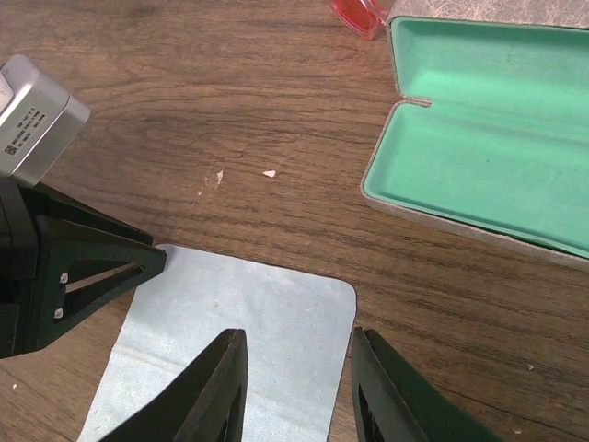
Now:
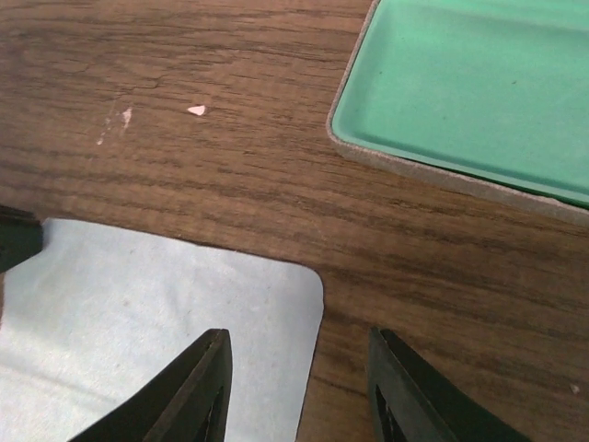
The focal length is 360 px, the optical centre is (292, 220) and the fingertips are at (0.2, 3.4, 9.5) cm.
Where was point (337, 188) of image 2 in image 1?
[367, 228]
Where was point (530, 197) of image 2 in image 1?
[493, 235]
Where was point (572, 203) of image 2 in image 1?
[521, 239]
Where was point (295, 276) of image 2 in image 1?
[337, 287]
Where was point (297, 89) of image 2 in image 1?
[340, 161]
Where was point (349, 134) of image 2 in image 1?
[375, 193]
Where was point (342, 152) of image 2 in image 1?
[371, 204]
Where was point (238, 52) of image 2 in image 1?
[299, 135]
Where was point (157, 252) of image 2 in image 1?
[239, 270]
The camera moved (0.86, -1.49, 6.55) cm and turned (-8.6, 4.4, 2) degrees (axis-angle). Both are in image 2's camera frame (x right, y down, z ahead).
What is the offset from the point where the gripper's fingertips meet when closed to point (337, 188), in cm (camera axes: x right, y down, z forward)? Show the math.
Match in image 1: (367, 228)
Lens distortion: small
Without the rotation = (367, 228) rotated by (8.6, -4.4, -2) degrees = (338, 172)
Shift in y = 172 − 188 = -16 px
Pixels from centre = 172 − 220 = -48 px
Depth = (focal length × move down − pixels from centre × move ahead) / shift = (360 × (-1.49) − (-48) × 6.55) / (-16) = (-536.4 − (-314.4)) / (-16) = -222 / (-16) = 13.9 cm
Right of the camera = (x − centre x) × depth / focal length = (337 − 292) × 13.9 / 360 = 1.7 cm
Down from the camera = (y − centre y) × depth / focal length = (188 − 220) × 13.9 / 360 = -1.2 cm
Offset = (right, down, depth) − fingertips = (1.7, -1.2, 13.9) − (0.2, 3.4, 9.5) = (1.5, -4.6, 4.4) cm
Would closing now pinch that exact spot? no
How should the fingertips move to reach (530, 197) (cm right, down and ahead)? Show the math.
Match in image 1: (493, 235)
Lens distortion: small
Without the rotation = (493, 235) rotated by (8.6, -4.4, -2) degrees = (459, 175)
Shift in x = 459 − 530 = -71 px
Pixels from centre = 459 − 292 = 167 px
Depth = (focal length × move right − pixels from centre × move ahead) / shift = (360 × 0.86 − 167 × 6.55) / (-71) = (309.6 − 1093.85) / (-71) = -784.25 / (-71) = 11.0 cm
Right of the camera = (x − centre x) × depth / focal length = (530 − 292) × 11.0 / 360 = 7.3 cm
Down from the camera = (y − centre y) × depth / focal length = (197 − 220) × 11.0 / 360 = -0.7 cm
Offset = (right, down, depth) − fingertips = (7.3, -0.7, 11.0) − (0.2, 3.4, 9.5) = (7.1, -4.1, 1.5) cm
Would closing now pinch that exact spot? no
